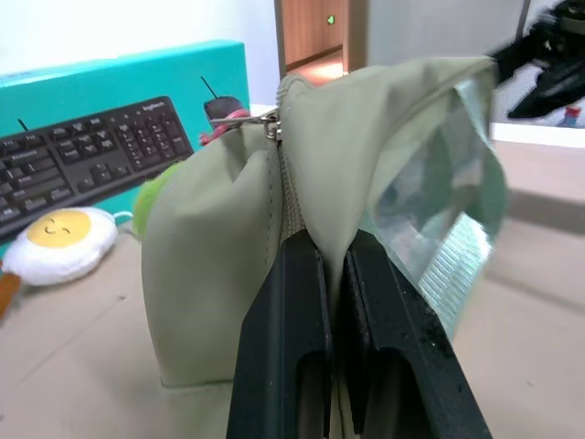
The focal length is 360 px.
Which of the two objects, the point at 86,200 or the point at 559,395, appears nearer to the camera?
the point at 559,395

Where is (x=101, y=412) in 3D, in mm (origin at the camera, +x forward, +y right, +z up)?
(212, -114, -115)

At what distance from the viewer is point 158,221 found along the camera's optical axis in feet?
0.357

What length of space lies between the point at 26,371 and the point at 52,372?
1.9 cm

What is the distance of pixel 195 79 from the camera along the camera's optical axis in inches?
16.23

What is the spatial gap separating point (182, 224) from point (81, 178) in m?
0.302

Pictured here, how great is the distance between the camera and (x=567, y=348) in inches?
9.00

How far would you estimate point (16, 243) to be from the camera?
296 mm

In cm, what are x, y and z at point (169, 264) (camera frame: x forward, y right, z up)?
(11.0, -3.8, -1.4)

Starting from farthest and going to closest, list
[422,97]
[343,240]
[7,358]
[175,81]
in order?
[175,81] → [7,358] → [422,97] → [343,240]

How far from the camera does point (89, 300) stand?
29.7 centimetres

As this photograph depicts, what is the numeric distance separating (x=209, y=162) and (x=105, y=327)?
21.5cm

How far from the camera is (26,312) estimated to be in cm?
29.0

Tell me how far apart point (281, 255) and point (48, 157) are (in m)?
0.338

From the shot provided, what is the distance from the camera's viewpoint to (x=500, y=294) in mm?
273

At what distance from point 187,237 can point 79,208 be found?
286mm

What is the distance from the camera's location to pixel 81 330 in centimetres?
27.0

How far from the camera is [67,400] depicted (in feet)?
0.725

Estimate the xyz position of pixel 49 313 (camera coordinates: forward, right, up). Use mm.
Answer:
(287, -197, -75)

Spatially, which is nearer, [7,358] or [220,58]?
[7,358]

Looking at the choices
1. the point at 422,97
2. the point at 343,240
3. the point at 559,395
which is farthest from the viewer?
the point at 559,395

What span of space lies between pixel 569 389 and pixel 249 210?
0.225 meters
